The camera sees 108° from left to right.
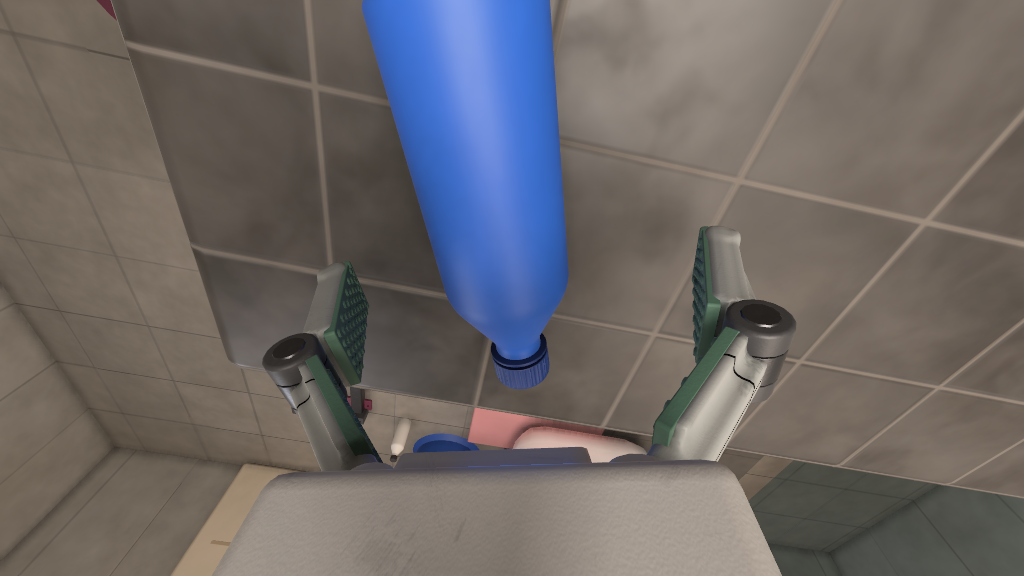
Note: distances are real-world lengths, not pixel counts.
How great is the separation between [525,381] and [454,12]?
0.15 meters

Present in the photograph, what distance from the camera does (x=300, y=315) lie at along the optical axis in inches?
8.60

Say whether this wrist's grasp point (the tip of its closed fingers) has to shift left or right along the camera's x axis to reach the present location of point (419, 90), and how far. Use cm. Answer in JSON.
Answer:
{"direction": "left", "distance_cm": 2.8}

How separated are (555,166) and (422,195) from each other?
0.04m

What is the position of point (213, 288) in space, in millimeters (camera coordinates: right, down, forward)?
(-166, 0, 211)

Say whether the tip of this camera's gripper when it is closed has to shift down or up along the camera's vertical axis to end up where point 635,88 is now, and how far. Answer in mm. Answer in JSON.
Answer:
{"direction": "up", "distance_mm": 69}

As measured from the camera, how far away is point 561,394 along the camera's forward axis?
0.809ft

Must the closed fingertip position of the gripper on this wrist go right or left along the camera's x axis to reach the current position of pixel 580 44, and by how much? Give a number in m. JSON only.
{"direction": "right", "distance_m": 0.022}

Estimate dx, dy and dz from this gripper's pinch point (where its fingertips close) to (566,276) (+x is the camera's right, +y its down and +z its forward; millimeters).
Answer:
(19, 3, -5)

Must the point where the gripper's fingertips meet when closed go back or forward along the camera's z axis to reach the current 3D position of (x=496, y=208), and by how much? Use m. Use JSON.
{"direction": "back", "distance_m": 0.039}

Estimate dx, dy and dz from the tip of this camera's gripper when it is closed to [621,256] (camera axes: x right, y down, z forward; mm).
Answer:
(51, -8, 29)

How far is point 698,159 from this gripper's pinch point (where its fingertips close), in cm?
8.8

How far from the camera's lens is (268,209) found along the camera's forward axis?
18.1 cm

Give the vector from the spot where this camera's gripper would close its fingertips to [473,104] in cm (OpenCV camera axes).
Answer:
(-1.4, -4.2, -5.6)

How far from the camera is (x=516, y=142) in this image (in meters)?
0.11

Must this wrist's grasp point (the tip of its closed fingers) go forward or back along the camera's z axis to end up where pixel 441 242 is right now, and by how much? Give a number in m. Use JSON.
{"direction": "back", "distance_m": 0.025}

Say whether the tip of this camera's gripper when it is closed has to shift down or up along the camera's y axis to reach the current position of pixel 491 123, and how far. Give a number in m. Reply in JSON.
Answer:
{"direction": "up", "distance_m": 0.038}

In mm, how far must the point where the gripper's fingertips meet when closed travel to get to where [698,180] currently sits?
87

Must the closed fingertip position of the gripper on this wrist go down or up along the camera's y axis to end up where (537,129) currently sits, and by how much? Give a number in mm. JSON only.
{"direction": "up", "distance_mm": 39}
